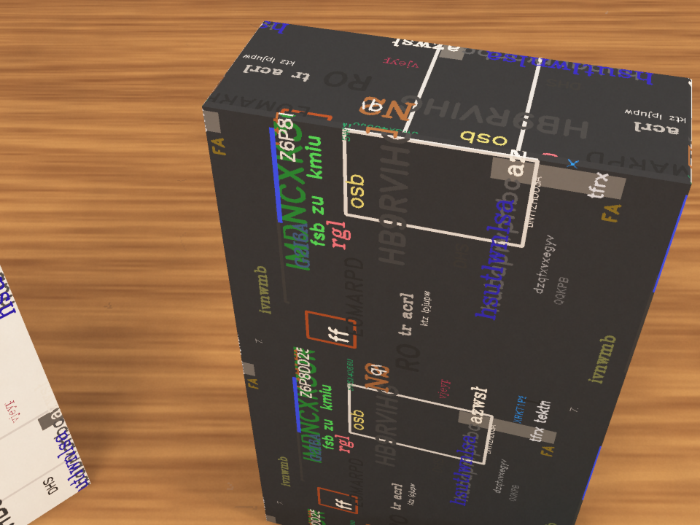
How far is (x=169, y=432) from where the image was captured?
30.8 centimetres

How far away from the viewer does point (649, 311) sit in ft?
1.139

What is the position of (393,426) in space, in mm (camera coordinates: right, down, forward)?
(11, 43, 225)

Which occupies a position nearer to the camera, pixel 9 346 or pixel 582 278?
pixel 582 278

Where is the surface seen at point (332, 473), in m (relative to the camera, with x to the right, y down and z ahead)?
(-0.005, 0.062, 0.249)

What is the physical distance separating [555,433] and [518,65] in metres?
0.089

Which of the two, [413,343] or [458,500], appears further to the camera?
[458,500]

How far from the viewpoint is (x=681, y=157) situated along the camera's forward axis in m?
0.154

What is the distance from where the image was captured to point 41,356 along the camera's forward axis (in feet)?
1.096

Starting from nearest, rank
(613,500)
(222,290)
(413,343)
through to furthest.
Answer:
(413,343), (613,500), (222,290)

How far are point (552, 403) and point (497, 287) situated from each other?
0.038 metres

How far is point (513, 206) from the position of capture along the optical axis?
164 millimetres

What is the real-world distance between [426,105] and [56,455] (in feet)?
0.583

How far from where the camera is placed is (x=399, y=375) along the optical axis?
0.209m

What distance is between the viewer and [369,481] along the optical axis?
0.247 m

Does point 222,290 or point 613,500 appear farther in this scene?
point 222,290

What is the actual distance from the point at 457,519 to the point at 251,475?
0.264 feet

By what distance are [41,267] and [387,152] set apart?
25.1 centimetres

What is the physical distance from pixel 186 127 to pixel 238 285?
259 mm

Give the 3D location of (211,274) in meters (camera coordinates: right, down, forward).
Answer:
(-0.059, 0.005, 0.365)

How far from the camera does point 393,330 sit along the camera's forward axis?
198mm

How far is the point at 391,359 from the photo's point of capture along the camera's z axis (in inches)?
8.11

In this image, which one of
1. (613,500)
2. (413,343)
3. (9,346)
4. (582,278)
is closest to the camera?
(582,278)
